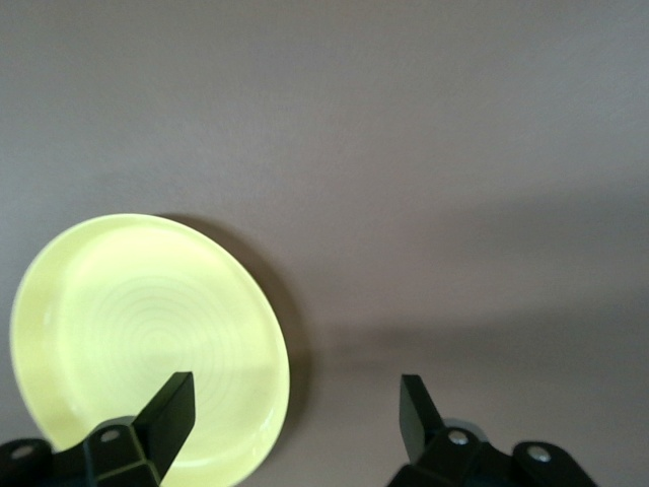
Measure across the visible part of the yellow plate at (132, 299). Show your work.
Real span ~ 18.2 cm
Edge pixels: (16, 300), (288, 395)
Span in the image = sqrt((288 - 16)**2 + (395 - 300)**2) = 288 px
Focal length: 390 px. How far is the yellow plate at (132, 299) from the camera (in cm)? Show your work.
Distance from the camera = focal length * real span / span in the image = 390 * 18.2 / 288 = 24.6 cm
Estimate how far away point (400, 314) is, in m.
0.224
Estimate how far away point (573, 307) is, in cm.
20.6
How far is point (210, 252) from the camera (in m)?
0.232
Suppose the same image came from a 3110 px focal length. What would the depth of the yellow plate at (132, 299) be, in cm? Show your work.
Distance from the camera = focal length * real span / span in the image = 3110 * 18.2 / 288 = 196.5 cm
